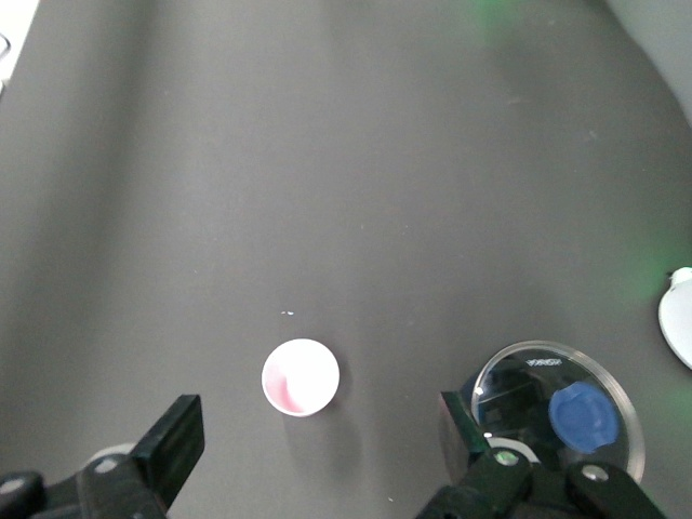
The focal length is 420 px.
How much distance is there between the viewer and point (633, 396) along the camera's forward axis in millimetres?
519

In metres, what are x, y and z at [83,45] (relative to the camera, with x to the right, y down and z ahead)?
(-0.473, -0.388, 0.739)

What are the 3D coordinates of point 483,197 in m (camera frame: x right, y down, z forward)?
(0.209, -0.103, 0.650)

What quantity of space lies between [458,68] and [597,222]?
1.260ft

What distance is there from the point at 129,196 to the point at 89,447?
0.333m

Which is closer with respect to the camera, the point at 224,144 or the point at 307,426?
the point at 307,426

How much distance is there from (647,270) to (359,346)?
0.443m

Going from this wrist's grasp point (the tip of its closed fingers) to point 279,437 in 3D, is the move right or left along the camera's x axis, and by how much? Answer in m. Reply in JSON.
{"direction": "left", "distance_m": 0.068}

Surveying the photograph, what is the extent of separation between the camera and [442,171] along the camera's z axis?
66.8 cm

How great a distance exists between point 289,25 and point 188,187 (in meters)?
0.425

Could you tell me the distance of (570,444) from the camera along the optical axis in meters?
0.365

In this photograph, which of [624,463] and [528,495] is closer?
[528,495]

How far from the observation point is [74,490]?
103 mm

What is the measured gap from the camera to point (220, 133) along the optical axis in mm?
668

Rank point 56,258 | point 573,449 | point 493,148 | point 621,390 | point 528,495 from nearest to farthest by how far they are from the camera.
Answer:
point 528,495 < point 573,449 < point 621,390 < point 56,258 < point 493,148

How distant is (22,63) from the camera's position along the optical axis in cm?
70.5

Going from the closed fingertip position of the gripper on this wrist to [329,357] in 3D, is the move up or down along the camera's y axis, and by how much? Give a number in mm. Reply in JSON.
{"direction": "down", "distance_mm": 34}

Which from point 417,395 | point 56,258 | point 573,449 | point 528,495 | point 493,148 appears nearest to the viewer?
point 528,495

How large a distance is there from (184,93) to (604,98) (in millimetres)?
767

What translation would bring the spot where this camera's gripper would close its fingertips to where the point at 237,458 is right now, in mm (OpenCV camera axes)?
(-111, 149, 286)

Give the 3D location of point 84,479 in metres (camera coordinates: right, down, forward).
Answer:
(-0.065, 0.053, 0.101)

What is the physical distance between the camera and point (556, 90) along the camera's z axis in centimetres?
78.6

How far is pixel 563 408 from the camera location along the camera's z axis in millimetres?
377

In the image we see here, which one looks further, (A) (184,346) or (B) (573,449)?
(A) (184,346)

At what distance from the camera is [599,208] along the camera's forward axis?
0.658 metres

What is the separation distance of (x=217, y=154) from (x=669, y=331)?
68.8cm

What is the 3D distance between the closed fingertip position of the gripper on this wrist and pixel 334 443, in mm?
333
